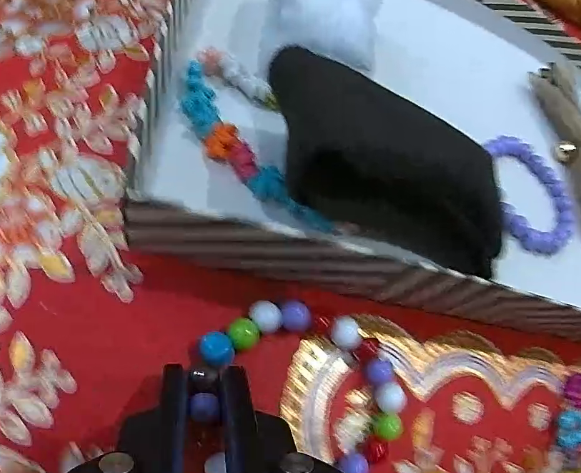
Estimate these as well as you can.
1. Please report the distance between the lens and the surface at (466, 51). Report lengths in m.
0.250m
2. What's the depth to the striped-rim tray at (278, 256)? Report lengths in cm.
12.4cm
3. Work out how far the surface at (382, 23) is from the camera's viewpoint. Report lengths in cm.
23.2cm
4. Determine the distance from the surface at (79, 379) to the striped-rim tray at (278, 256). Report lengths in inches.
2.7in
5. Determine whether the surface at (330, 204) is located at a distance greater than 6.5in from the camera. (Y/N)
N
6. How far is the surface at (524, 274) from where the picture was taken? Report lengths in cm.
18.5cm
